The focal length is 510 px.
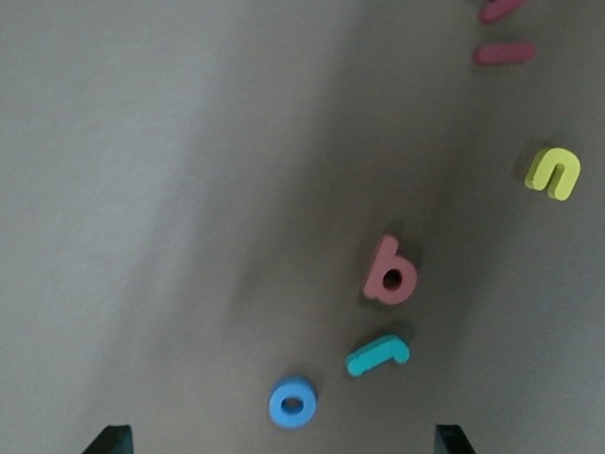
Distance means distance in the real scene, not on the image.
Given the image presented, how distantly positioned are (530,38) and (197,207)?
0.184 meters

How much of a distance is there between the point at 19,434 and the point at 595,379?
312 millimetres

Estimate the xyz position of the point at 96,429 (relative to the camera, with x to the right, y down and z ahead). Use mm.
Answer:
(-104, 103, 257)

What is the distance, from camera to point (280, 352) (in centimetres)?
26.2

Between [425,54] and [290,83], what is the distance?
0.067 metres

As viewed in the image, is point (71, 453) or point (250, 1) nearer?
point (250, 1)

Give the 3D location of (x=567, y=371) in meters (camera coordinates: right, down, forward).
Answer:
(0.151, 0.083, 0.282)

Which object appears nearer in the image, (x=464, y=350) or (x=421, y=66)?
(x=421, y=66)

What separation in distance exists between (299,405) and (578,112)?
21.0 cm

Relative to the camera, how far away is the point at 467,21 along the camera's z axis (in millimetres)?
246

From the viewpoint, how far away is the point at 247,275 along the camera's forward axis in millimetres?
254

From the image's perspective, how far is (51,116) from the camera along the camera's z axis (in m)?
0.233

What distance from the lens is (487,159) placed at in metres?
0.258

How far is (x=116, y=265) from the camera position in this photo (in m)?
0.246

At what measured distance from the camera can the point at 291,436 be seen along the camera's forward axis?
0.270m

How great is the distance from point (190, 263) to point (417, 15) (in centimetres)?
16.2

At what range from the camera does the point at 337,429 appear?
0.272 meters

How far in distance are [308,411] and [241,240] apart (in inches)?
3.77

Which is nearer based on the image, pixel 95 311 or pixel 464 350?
pixel 95 311

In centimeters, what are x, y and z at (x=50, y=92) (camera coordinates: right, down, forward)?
(-11.2, -6.0, 23.1)

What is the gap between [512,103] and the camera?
0.837ft
